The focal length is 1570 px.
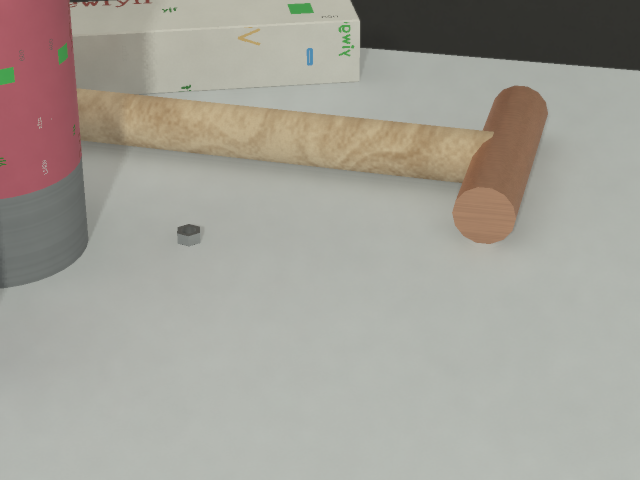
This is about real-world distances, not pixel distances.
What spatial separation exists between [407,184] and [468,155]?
0.03m

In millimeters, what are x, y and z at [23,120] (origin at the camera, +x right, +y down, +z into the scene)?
(-114, -46, 604)

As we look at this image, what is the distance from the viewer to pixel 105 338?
600 millimetres

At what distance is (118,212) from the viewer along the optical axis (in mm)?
690

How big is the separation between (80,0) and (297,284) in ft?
2.07

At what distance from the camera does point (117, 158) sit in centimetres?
73.8

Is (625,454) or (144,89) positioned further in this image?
(144,89)

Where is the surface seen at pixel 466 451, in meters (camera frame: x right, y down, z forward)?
(0.050, 0.072, 0.537)

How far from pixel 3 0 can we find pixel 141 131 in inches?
6.32

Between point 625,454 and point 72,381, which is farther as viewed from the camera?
point 72,381

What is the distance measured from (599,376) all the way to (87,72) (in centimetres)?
33.5

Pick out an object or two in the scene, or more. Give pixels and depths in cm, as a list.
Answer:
- nut (188, 235): 66.1 cm

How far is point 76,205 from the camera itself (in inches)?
25.38

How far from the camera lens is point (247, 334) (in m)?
0.60

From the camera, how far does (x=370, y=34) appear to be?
1168 millimetres

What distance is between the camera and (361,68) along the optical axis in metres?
0.83

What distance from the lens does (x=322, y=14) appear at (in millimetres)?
807
